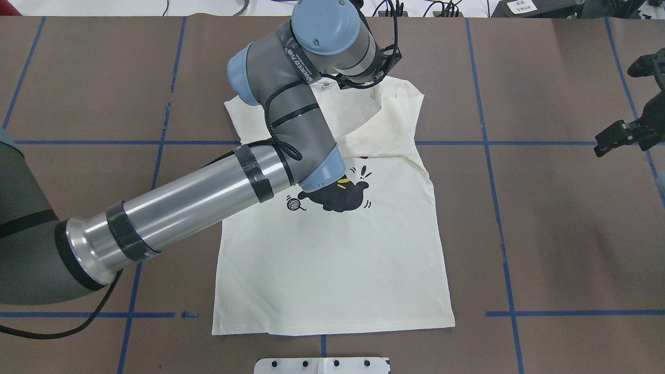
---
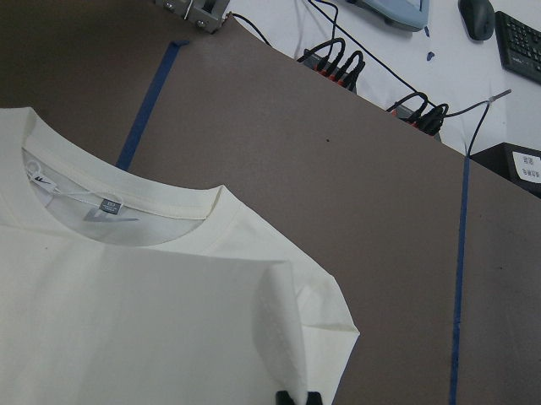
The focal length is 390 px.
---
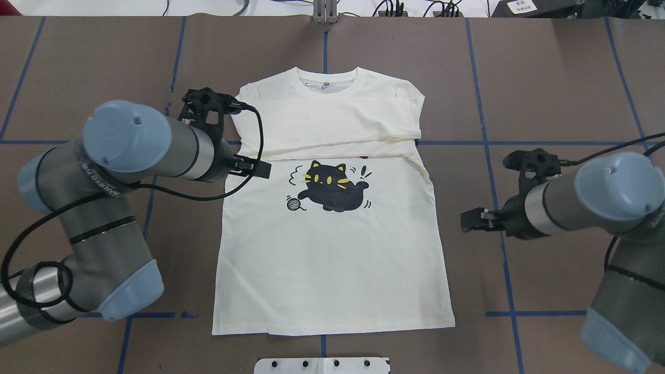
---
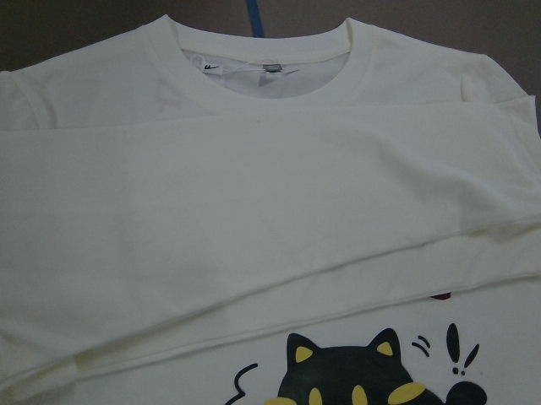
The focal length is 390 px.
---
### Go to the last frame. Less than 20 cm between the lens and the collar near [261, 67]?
no

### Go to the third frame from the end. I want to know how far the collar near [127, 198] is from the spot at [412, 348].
approx 32.6 cm

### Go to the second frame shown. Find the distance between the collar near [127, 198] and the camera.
32.6 cm.

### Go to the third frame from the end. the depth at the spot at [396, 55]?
Its depth is about 68.7 cm.

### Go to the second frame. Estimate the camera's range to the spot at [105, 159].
It's about 32.7 cm away.

